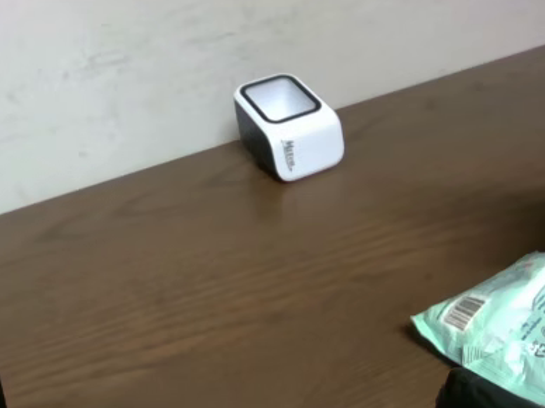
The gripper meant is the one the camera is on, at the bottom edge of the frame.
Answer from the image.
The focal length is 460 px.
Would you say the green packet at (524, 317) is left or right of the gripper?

right

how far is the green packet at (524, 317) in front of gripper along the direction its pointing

153mm

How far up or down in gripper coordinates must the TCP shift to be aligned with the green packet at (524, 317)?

95mm down

